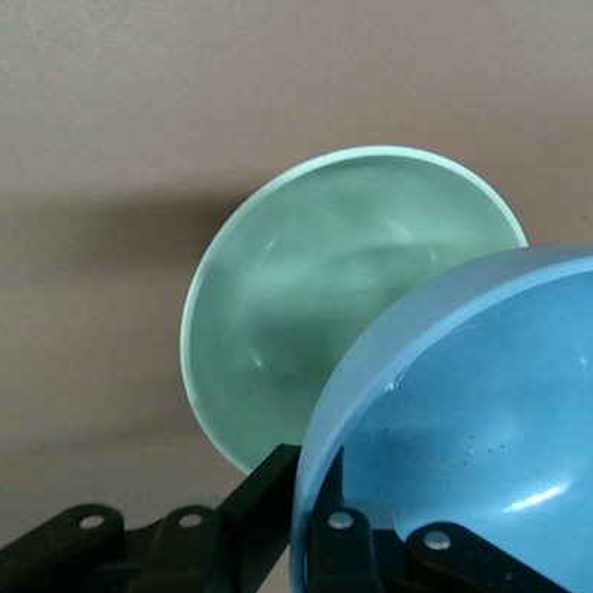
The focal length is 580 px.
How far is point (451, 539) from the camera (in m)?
0.109
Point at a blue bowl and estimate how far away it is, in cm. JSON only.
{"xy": [572, 432], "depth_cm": 17.8}
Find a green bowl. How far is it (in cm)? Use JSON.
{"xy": [303, 297], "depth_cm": 25.1}
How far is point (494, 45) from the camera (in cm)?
25.3
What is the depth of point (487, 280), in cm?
12.7
